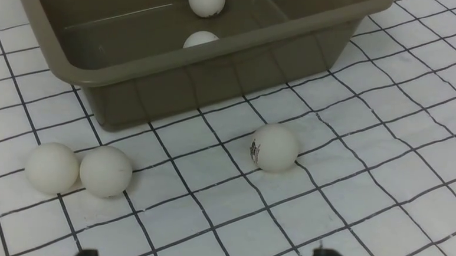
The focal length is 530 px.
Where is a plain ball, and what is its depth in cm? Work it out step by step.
Position in the image: (52, 166)
Opposite edges: (40, 192), (64, 145)
Size in the image = √((64 - 40)² + (192 - 145)²) = 53 px
Real size ≈ 4.1 cm
Distance = focal length × real size / size in the image = 530 × 4.1 / 53 = 41.0 cm
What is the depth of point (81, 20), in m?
0.568
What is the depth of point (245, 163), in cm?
45.9
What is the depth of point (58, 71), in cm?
38.6
